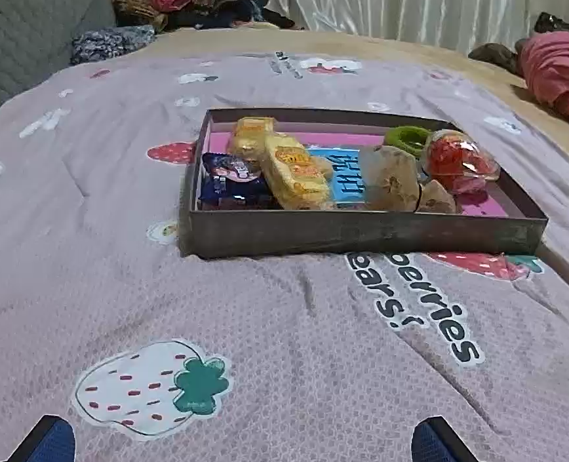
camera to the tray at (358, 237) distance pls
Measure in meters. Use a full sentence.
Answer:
From the viewpoint of this photo, the tray at (358, 237) is 0.293 m away.
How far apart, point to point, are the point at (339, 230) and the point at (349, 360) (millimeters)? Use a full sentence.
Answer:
Measured point to point, the point at (339, 230) and the point at (349, 360) are 107 mm apart.
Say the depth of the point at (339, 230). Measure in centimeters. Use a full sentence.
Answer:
The range from the camera to the point at (339, 230) is 28.8 cm.
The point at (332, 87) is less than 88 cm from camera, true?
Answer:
yes
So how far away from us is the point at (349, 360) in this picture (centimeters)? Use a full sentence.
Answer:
The point at (349, 360) sits 20.5 cm from the camera.
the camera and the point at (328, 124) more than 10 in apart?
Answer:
yes
